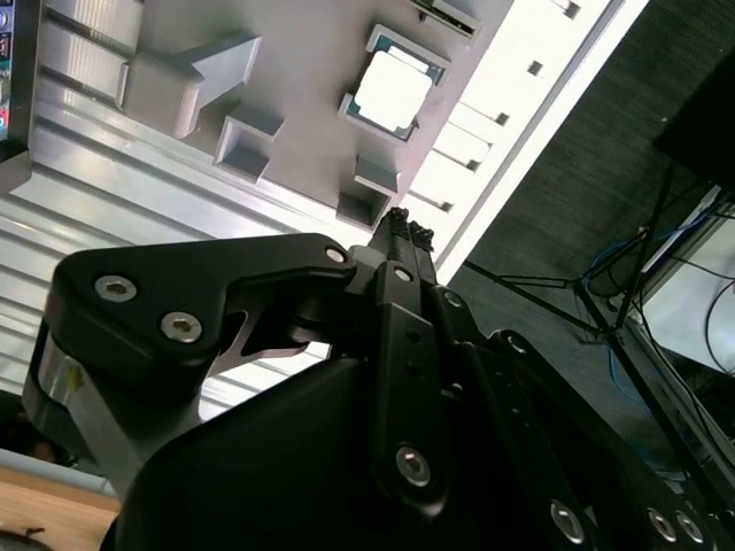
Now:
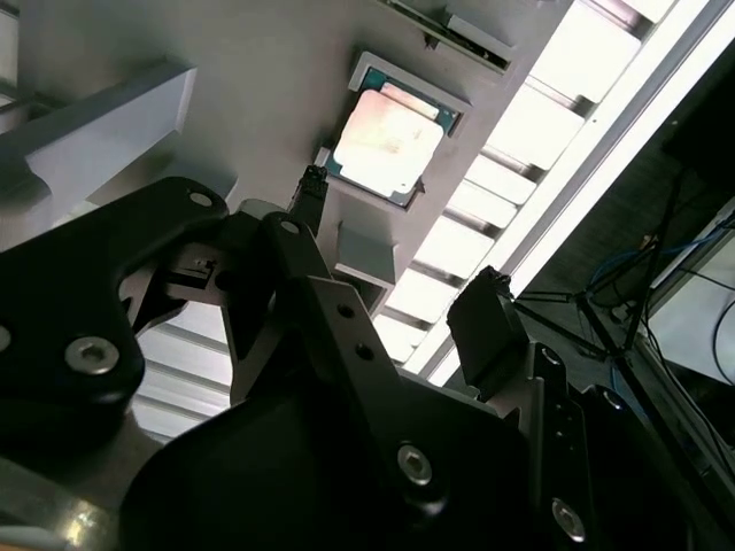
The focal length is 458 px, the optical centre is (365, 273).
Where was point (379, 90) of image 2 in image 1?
[387, 51]
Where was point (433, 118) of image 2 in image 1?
[424, 72]
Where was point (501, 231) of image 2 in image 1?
[478, 164]
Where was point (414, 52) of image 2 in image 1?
[410, 24]
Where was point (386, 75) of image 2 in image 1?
[392, 40]
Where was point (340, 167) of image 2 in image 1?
[359, 108]
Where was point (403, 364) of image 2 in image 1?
hidden
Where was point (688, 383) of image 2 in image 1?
[685, 372]
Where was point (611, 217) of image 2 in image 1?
[607, 209]
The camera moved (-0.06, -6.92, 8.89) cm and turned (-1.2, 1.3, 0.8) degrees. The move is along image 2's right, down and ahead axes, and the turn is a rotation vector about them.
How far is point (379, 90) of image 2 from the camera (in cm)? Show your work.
Same point in image 1: (387, 51)
Lens distortion: small
Corrected for the turn = (387, 51) rotated by (1.2, -1.3, -0.8) degrees = (374, 39)
Parallax in y = 39 - 90 = -51 px
Pixels from centre = 39 - 273 = -234 px
Depth = (focal length * move down - pixels from centre * move ahead) / parallax = (458 * (-6.92) - (-234) * 8.89) / (-51) = (-3169.36 - (-2080.26)) / (-51) = -1089.1 / (-51) = 21.4 cm
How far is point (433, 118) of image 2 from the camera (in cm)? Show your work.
Same point in image 1: (424, 72)
Lens distortion: small
Corrected for the turn = (424, 72) rotated by (1.2, -1.3, -0.8) degrees = (411, 60)
Parallax in y = 60 - 118 = -58 px
Pixels from centre = 60 - 273 = -213 px
Depth = (focal length * move down - pixels from centre * move ahead) / parallax = (458 * (-6.92) - (-213) * 8.89) / (-58) = (-3169.36 - (-1893.57)) / (-58) = -1275.79 / (-58) = 22.0 cm
